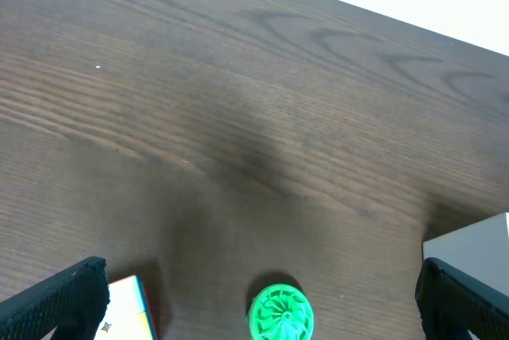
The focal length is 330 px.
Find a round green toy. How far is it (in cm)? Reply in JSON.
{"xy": [280, 313], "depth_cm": 25.3}
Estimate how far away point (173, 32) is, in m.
0.402
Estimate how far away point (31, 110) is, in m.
0.315
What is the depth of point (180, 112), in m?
0.350
